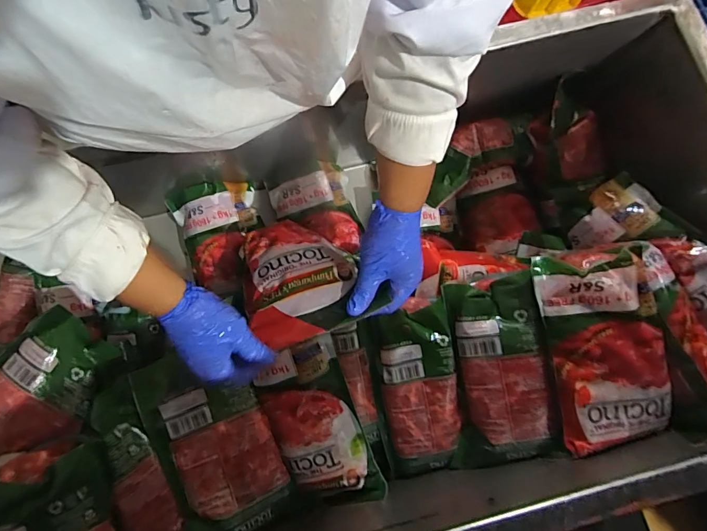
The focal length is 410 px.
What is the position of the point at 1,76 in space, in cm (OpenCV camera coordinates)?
(-17.2, -9.3, 18.2)

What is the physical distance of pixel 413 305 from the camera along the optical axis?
52.1 centimetres

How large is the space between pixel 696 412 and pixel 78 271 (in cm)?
61.1

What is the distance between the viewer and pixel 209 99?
0.268 m

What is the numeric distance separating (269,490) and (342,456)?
92 mm

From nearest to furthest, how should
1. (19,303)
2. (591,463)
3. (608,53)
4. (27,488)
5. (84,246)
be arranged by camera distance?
(84,246) < (27,488) < (591,463) < (19,303) < (608,53)

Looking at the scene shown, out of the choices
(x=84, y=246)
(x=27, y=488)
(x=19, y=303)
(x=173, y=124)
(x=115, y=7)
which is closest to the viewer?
(x=115, y=7)

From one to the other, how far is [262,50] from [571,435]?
18.92 inches

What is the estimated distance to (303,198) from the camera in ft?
1.942

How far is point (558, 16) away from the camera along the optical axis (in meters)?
0.504

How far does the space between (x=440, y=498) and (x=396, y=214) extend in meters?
0.341

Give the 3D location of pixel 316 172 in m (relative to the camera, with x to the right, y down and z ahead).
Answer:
(-0.057, -0.138, 0.603)

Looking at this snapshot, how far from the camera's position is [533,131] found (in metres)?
0.621

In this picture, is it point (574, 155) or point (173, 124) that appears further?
point (574, 155)

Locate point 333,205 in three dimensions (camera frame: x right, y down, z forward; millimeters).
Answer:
(-33, -90, 615)

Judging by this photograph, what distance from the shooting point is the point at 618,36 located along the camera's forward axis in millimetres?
552

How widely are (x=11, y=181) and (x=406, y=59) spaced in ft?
0.945

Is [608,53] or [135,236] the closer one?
[135,236]

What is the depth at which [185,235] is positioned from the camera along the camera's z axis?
0.594m

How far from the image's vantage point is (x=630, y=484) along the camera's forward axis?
0.407m

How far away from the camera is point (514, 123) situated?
0.621 m

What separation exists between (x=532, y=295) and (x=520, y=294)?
12 mm
